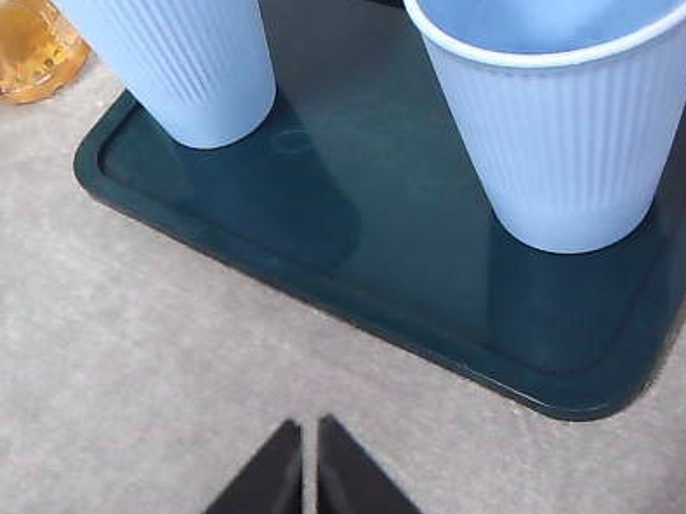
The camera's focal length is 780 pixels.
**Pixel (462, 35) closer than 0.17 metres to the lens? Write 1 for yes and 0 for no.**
0

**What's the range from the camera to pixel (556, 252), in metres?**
0.284 metres

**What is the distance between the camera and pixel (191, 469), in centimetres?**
27.7 centimetres

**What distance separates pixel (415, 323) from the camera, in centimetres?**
28.1 centimetres

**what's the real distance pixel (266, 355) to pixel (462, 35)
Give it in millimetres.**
134 millimetres

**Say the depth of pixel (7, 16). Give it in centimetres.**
36.5 centimetres

